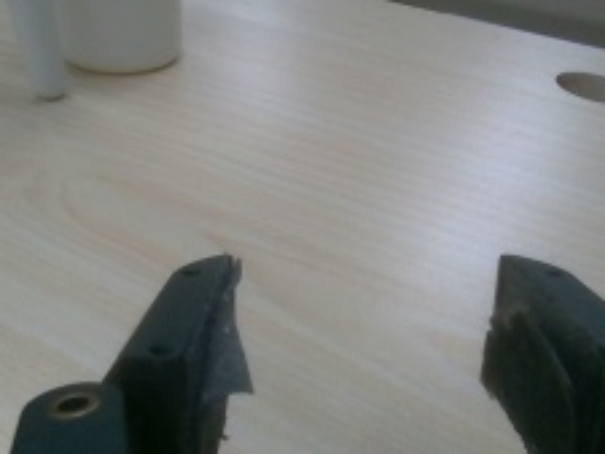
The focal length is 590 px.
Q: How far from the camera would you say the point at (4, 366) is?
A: 16.2 cm
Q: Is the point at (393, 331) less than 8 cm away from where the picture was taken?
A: no
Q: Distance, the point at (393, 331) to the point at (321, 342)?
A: 2.4 cm
